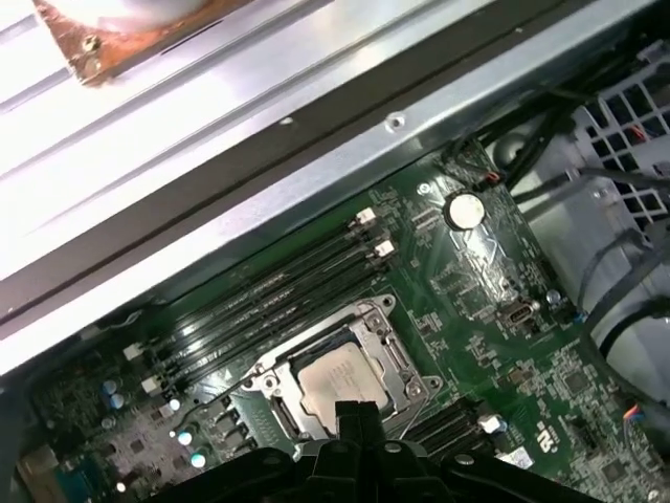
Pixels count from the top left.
Input: Tell me the distance between the camera and the cpu near column 338, row 380.
a: 113 millimeters
b: 235 millimeters
c: 26 millimeters
d: 55 millimeters
Output: b
Input: Can you tell how far the point at column 300, row 388 is from the camera?
a: 236 millimeters
b: 38 millimeters
c: 128 millimeters
d: 70 millimeters
Output: a
Input: Who's closer to the camera, the point at column 216, row 28 or the point at column 372, row 461?
a: the point at column 372, row 461
b: the point at column 216, row 28
Output: a
